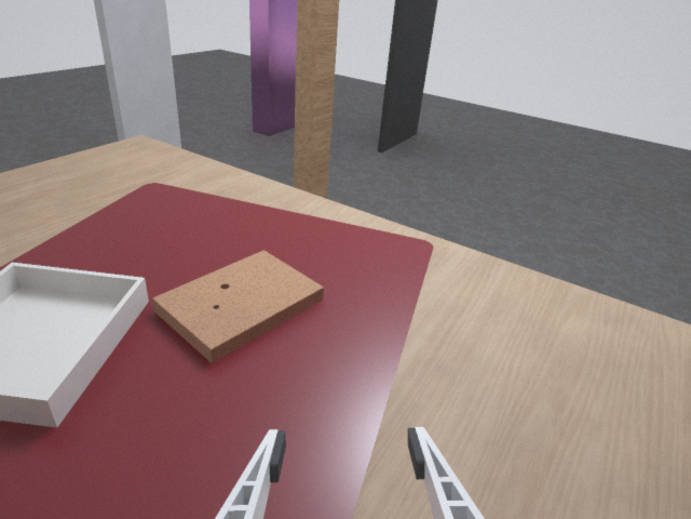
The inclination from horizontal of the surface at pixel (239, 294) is 0°.
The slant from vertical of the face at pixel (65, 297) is 89°.
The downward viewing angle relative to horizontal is 32°.
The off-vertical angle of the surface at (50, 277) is 0°.
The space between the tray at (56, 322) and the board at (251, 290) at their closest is 10mm.
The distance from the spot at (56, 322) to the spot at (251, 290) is 148mm.
